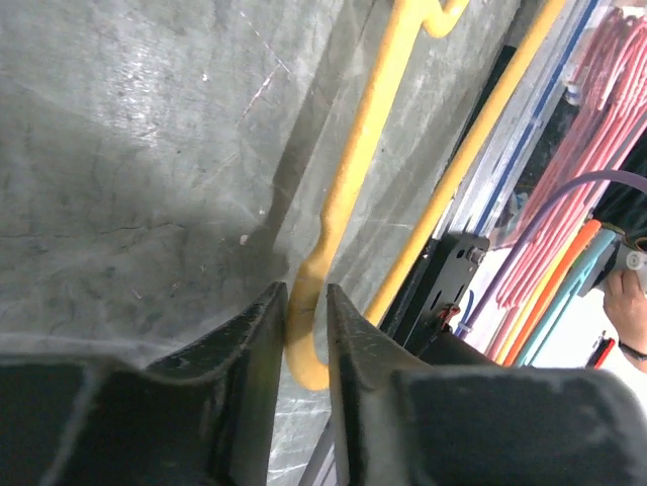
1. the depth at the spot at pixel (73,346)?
It's about 0.107 m away.
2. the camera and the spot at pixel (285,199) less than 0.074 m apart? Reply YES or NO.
NO.
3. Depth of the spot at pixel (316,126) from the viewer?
I'd say 0.132 m.
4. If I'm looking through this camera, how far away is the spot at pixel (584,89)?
0.299 m from the camera.
